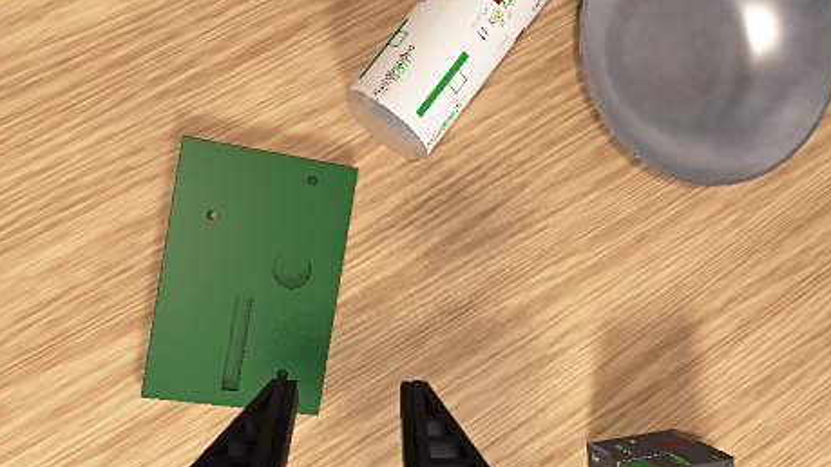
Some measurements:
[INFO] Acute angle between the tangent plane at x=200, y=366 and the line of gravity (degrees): 90
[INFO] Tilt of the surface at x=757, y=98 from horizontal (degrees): 39
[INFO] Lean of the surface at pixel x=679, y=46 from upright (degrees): 90
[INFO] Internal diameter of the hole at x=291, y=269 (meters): 0.021
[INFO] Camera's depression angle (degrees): 74
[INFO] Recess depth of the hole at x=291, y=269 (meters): 0.004
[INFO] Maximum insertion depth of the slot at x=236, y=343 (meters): 0.004
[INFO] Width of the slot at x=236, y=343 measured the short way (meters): 0.009
